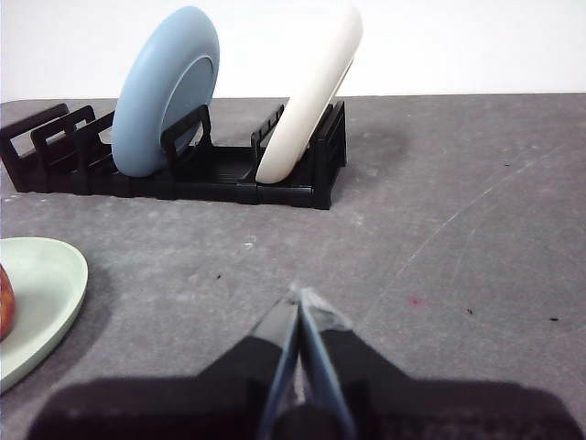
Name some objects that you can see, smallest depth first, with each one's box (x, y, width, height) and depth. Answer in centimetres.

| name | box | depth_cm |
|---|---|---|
| red apple | [0, 264, 16, 75] | 29.5 |
| cream white plate | [255, 2, 108, 182] | 34.4 |
| cream white plate | [0, 237, 88, 155] | 35.4 |
| blue plate | [112, 6, 107, 171] | 39.1 |
| black dish rack | [0, 101, 346, 108] | 51.8 |

